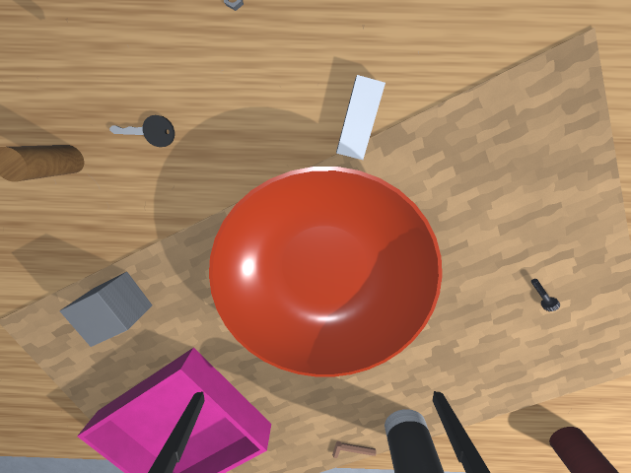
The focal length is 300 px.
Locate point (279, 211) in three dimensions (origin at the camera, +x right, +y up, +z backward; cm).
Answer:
(-3.1, 2.2, -25.8)

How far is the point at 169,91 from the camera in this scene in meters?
0.243

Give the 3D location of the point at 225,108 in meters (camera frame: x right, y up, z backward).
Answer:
(-0.074, 0.105, -0.247)

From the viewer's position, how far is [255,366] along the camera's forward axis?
0.327 metres

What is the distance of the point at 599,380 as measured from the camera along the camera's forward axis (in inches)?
12.80

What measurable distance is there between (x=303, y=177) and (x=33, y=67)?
234mm

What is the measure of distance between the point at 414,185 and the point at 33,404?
1.615 ft

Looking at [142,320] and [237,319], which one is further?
[142,320]

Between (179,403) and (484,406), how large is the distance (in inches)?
13.62

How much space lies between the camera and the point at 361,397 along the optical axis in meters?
0.338

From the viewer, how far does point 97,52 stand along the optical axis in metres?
0.235

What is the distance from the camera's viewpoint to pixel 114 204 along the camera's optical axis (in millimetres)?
274

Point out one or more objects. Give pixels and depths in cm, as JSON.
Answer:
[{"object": "tray", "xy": [164, 409], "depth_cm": 34.5}, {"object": "hex key", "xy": [352, 449], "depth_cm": 35.5}, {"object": "bolt", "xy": [546, 300], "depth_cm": 28.4}, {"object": "cylinder", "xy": [38, 162], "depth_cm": 22.0}, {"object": "bowl", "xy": [325, 271], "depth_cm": 28.5}, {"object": "block", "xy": [360, 116], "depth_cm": 23.4}]

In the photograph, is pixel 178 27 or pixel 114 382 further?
pixel 114 382

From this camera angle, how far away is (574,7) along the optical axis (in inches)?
8.68

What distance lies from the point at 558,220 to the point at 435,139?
13.8 centimetres

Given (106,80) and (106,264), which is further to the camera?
(106,264)

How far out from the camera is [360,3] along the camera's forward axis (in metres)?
0.222
